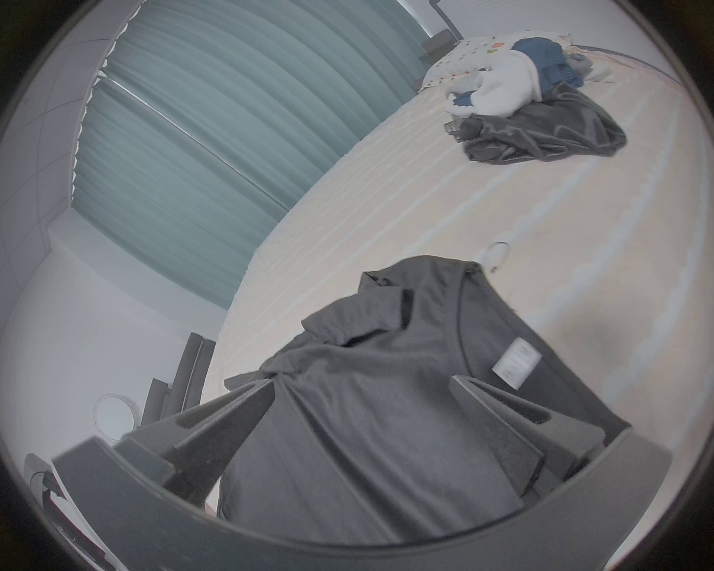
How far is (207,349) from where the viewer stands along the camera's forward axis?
1.792 metres

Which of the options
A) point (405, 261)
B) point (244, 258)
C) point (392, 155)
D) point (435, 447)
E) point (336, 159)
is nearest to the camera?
point (435, 447)

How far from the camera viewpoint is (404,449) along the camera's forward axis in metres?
0.122

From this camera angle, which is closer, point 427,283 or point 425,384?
point 425,384

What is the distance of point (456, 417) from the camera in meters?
0.114

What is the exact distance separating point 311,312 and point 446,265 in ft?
0.783

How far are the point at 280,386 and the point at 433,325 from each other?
260 millimetres

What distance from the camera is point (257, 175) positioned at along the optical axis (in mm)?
1257

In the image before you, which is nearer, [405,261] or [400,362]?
[400,362]

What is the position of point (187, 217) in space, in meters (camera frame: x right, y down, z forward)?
(-1.545, -0.623, 1.351)

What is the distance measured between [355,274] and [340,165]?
2.673ft

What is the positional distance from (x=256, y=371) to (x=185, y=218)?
1.874 meters

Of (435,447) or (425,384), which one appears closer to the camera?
(435,447)

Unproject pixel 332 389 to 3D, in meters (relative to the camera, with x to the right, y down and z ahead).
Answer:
(-0.027, 0.120, 0.207)

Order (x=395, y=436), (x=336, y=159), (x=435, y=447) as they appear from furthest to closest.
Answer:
(x=336, y=159) > (x=395, y=436) > (x=435, y=447)

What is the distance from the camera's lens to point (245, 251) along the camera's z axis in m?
1.719

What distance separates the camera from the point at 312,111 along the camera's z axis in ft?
3.304

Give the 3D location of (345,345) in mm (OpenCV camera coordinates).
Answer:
(-13, 71, 225)

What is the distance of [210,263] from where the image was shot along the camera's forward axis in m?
1.737

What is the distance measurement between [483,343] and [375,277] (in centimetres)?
14.6

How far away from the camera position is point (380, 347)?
0.191 meters

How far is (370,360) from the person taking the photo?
19.1 centimetres

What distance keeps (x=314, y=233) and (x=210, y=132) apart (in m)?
1.396
